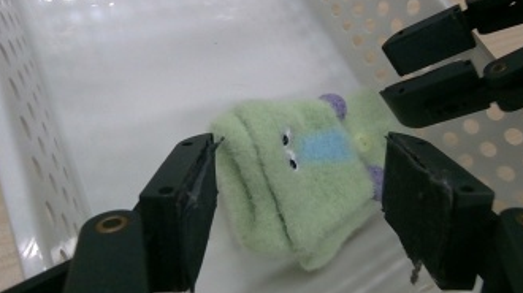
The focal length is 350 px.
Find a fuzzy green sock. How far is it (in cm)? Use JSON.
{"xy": [300, 152], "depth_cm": 16.5}
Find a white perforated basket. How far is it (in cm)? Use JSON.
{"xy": [127, 35], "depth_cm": 21.8}
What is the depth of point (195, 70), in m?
0.221
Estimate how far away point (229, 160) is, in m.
0.150
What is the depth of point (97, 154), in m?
0.180
